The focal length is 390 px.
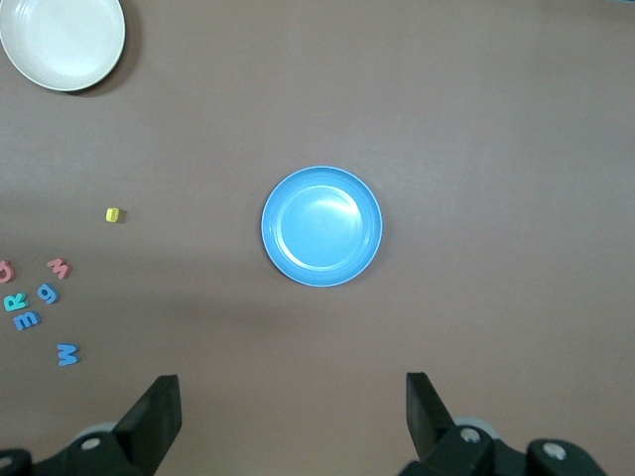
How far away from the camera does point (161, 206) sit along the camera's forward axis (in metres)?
0.65

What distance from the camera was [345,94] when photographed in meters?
0.63

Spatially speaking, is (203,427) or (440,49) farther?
(203,427)

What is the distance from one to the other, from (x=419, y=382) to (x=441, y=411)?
0.02 metres

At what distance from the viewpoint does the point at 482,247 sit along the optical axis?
0.65 metres

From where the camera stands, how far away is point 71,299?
660mm

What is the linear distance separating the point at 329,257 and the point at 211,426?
0.37m

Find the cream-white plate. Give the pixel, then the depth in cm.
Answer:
(62, 41), 62.3 cm

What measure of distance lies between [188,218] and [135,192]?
99 millimetres

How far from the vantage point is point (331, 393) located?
0.67m

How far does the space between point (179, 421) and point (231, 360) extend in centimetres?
54.0

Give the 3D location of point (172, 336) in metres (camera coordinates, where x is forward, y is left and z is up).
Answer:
(0.665, 0.256, -0.169)

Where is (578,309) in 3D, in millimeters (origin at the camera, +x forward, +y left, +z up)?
(659, -449, -122)

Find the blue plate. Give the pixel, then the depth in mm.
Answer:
(321, 226), 646 mm

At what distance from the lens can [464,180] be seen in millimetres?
644

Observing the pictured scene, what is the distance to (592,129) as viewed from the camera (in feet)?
2.09

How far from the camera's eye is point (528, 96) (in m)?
0.63

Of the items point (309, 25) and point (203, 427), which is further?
point (203, 427)
